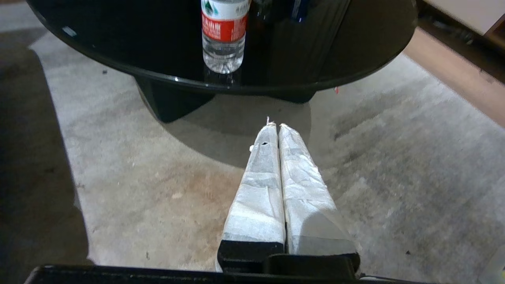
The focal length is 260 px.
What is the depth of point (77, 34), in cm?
43.4
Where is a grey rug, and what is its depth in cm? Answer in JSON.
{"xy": [407, 148], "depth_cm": 95.6}
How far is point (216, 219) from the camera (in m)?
0.72
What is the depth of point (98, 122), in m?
0.85
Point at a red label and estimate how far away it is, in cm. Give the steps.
Position in the image: (223, 30)
Endpoints: (202, 26), (245, 28)
Size in the image = √((245 - 202)² + (28 - 26)²) = 43 px
True size ≈ 6.1 cm
Depth = focal length × true size / size in the image = 260 × 6.1 / 43 = 36.9 cm
